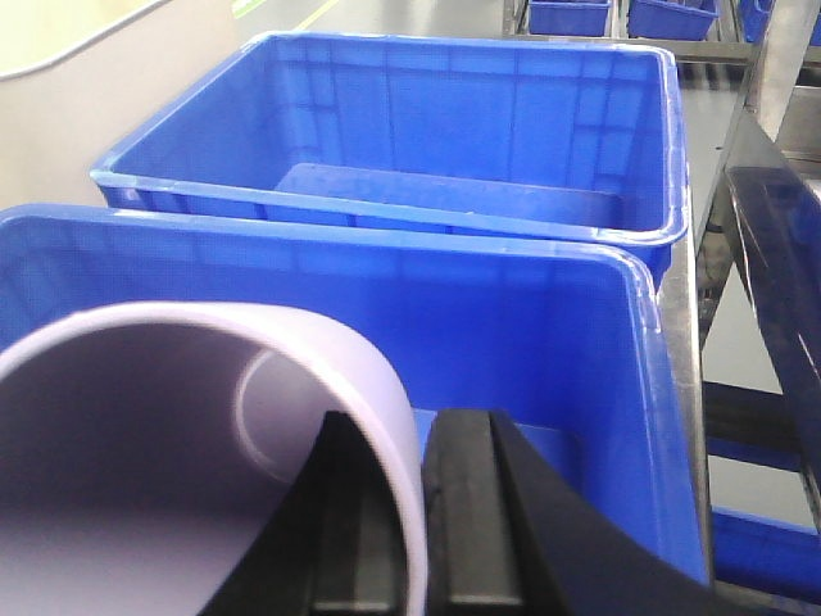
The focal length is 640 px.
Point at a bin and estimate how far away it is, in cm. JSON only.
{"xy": [475, 137], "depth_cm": 70.4}
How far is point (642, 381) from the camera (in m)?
0.297
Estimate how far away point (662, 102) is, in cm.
53.1
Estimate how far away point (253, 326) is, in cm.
9.3
